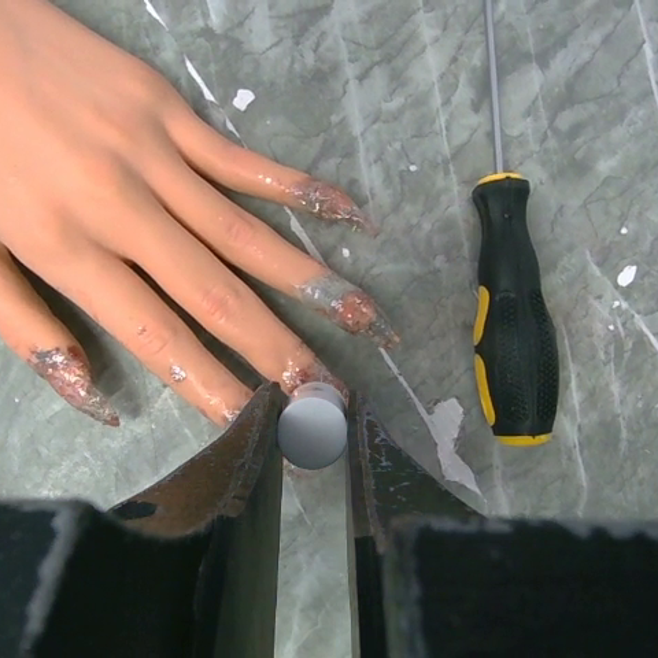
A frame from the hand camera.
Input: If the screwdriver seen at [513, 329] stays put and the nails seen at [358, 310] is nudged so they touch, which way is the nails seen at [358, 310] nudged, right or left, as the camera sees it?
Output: right
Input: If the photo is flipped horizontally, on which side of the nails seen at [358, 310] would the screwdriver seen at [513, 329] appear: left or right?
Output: left
